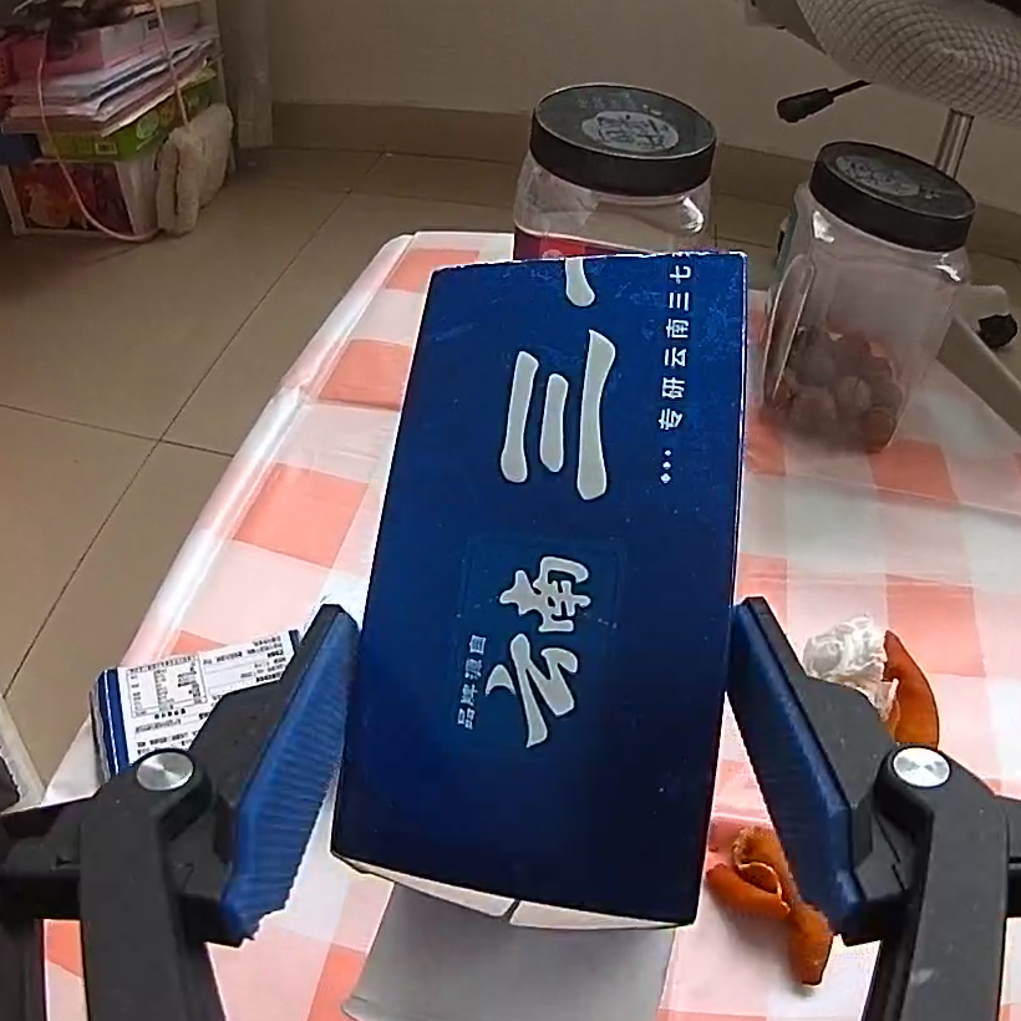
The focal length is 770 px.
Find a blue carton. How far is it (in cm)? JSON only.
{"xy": [528, 767], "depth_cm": 10.1}
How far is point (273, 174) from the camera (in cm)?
122.6
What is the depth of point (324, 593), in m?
0.35
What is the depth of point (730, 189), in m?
1.25
